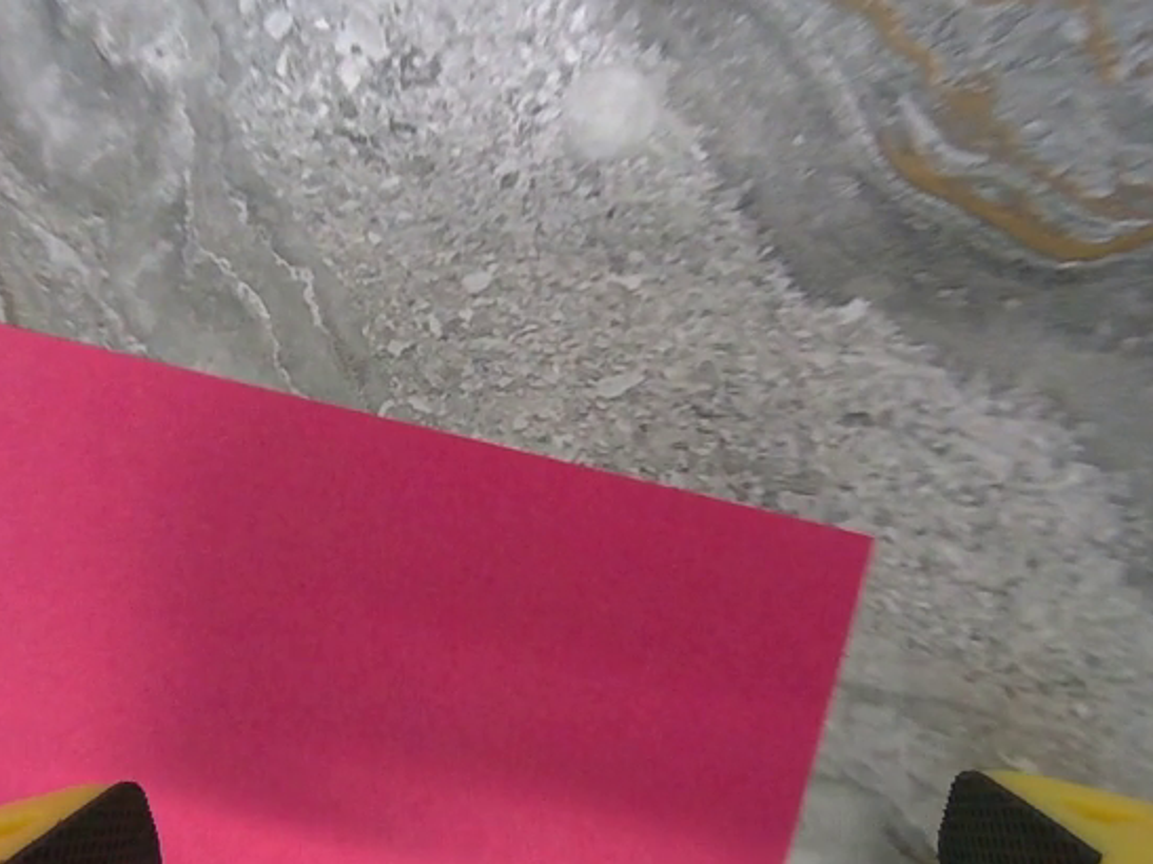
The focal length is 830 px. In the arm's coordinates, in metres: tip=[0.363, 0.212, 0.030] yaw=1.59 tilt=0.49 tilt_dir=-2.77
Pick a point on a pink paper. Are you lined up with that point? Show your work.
Pink paper: pixel (464, 711)
Spot straight below the gripper: (569, 780)
Gap right in the image: about -0.014 m
Gap up in the image: about 0.009 m
Image right, in the arm's axes = (cos(yaw), sin(yaw)) = (cos(1.59), sin(1.59)) = (-0.019, 1.000)
Image up, in the arm's axes = (-sin(yaw), cos(yaw)) = (-1.000, -0.019)
Move = gap right * image right + gap up * image up = -0.014 * (-0.019, 1.000) + 0.009 * (-1.000, -0.019) = (-0.009, -0.014) m
New position = tip + move = (0.363, 0.212) + (-0.009, -0.014) = (0.354, 0.198) m
Length of the move = sqrt((-0.009)^2 + (-0.014)^2) = 0.017 m
Lined up (within 0.02 m)? 0.017 < 0.02, so yes
